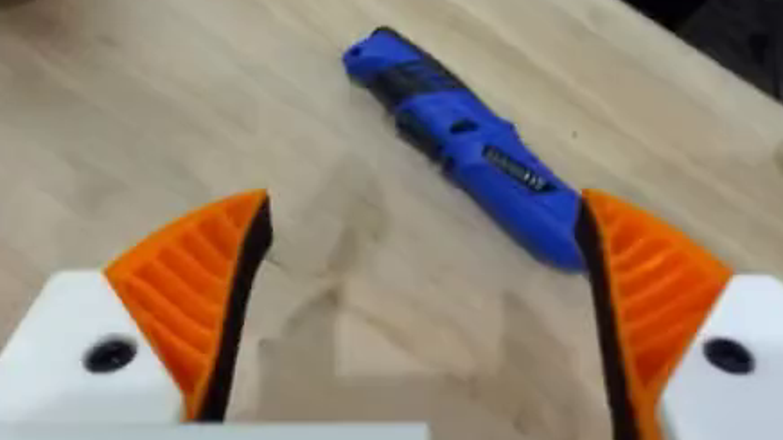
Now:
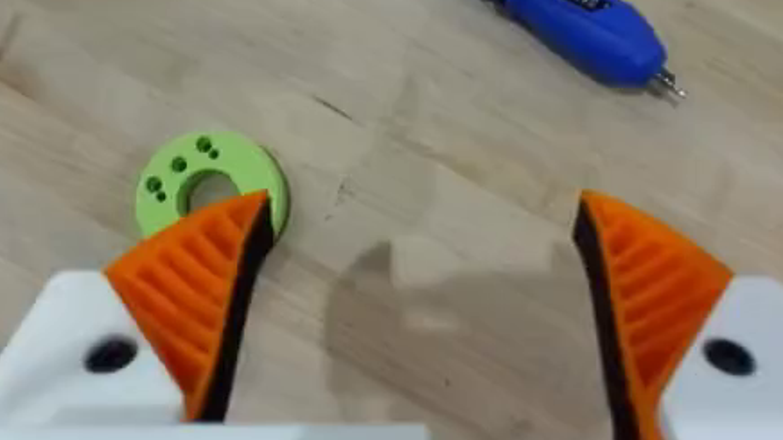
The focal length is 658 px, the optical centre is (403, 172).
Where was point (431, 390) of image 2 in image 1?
out of view
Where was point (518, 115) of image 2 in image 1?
[454, 285]
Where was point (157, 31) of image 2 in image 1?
[84, 149]
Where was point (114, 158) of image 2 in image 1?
[7, 285]
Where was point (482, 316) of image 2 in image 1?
out of view
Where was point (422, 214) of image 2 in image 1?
[344, 383]
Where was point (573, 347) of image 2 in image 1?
out of view
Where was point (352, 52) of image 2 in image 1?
[292, 199]
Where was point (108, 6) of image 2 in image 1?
[35, 115]
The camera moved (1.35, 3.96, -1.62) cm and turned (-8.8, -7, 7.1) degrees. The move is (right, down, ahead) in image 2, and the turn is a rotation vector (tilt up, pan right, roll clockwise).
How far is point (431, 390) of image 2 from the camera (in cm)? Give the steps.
In image 1: out of view, so can't triangulate
Depth ≈ 42.3 cm
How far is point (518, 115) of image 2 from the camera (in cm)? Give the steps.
In image 1: (454, 285)
Lens distortion: small
With the camera's turn undone = (454, 285) rotated by (8.8, 7, -7.1) degrees = (542, 172)
Disparity in y = 172 - 115 = 57 px
Pixels from centre = 172 - 172 = 0 px
Depth = (focal length × move down - pixels from centre × move ahead) / disparity = (658 × 3.96 - 0 × (-1.62)) / 57 = (2605.68 - 0) / 57 = 2605.68 / 57 = 45.7 cm
